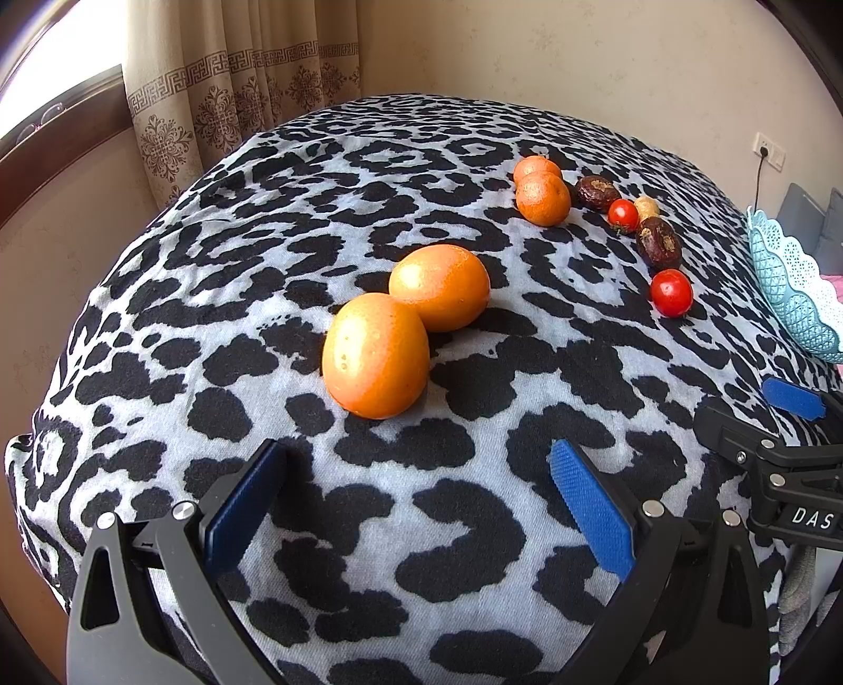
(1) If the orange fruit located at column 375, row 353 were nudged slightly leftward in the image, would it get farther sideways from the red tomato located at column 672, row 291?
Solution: yes
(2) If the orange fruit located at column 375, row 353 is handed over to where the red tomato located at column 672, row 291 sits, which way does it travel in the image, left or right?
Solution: right
